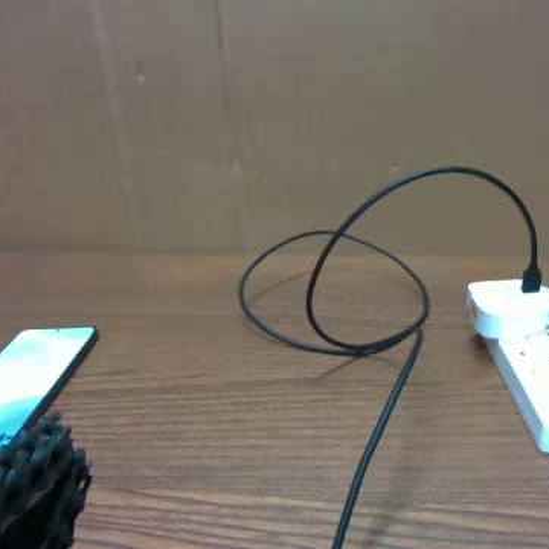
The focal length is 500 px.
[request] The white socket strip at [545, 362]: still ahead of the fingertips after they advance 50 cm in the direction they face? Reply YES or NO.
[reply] NO
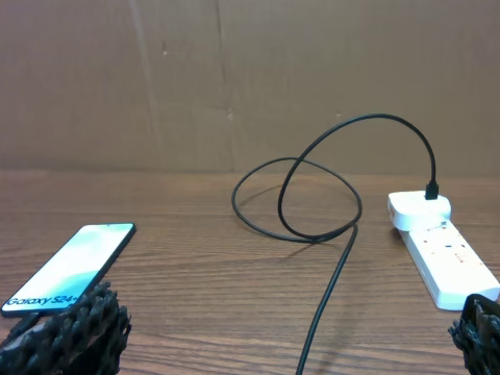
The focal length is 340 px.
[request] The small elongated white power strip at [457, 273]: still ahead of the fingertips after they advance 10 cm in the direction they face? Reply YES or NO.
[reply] YES
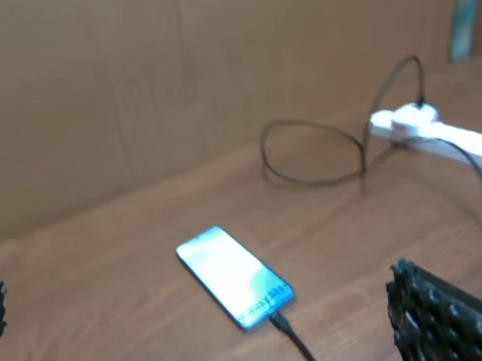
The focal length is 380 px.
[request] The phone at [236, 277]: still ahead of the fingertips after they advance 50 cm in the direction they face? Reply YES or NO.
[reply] NO
